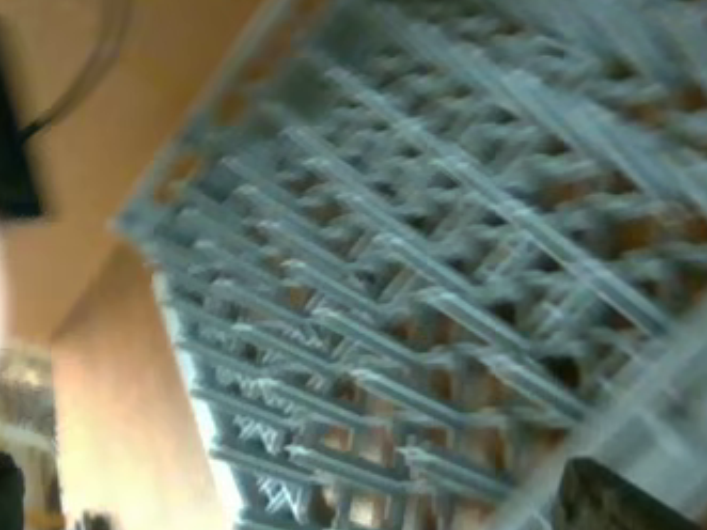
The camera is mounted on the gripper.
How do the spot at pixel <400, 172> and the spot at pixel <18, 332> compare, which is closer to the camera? the spot at pixel <400, 172>
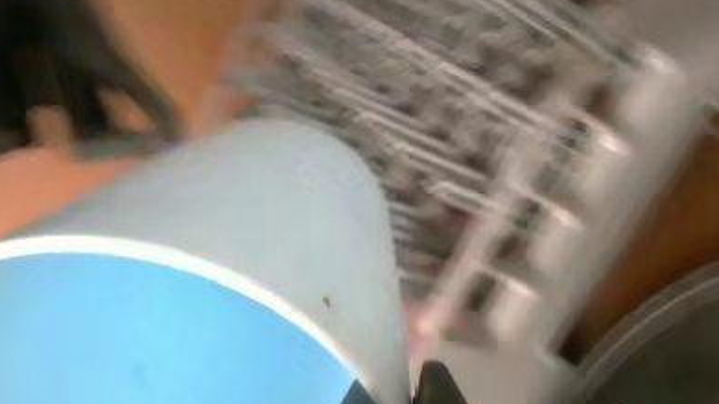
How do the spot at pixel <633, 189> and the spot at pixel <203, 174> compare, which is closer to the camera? the spot at pixel <203, 174>
